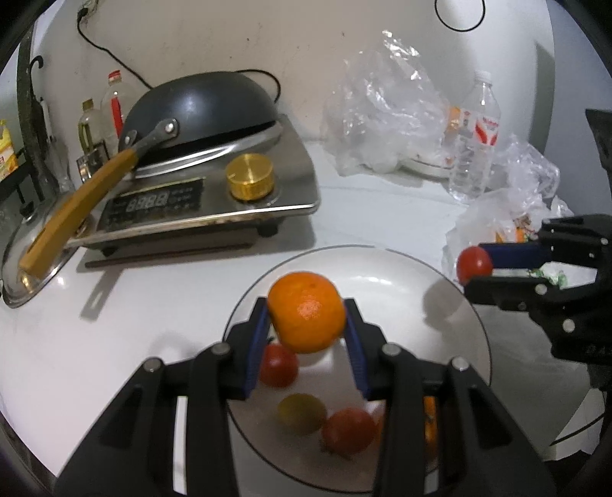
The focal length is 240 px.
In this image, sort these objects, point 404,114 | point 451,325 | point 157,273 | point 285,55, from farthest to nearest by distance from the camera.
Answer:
1. point 285,55
2. point 404,114
3. point 157,273
4. point 451,325

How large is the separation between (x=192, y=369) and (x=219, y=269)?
16.4 centimetres

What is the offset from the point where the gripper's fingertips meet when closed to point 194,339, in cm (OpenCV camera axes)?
(-8.6, 3.8, 3.0)

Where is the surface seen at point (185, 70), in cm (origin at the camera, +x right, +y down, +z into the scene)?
(-29.1, -43.4, 39.8)

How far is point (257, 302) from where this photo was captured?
11.0 centimetres

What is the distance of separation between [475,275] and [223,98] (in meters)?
0.35

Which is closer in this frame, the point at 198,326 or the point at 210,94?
the point at 198,326

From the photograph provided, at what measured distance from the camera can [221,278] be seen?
0.691 feet

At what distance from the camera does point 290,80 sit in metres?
0.46

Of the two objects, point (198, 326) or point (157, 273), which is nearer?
point (198, 326)

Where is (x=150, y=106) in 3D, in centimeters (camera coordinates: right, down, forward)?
(-21.7, -20.0, 23.6)

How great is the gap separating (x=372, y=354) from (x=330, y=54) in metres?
0.61

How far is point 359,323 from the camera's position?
9.6 centimetres

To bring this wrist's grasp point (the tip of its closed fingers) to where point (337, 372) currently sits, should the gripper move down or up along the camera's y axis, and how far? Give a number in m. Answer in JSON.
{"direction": "down", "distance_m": 0.047}

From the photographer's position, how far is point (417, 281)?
173 mm

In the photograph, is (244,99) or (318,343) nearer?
(318,343)

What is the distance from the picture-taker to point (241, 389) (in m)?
0.06

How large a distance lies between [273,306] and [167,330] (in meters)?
0.13

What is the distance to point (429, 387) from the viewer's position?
0.203 ft

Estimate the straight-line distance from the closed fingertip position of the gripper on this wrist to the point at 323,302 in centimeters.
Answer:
3.3

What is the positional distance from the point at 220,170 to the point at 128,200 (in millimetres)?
106

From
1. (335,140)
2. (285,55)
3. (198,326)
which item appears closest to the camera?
(198,326)

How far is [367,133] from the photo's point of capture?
0.33 m

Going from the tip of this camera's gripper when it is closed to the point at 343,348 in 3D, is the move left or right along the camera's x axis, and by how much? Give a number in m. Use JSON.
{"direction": "right", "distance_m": 0.027}

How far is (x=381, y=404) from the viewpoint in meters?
0.12

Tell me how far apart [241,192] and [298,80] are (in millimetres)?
463

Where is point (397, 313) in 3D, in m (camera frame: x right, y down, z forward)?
(0.073, 0.052, 0.167)
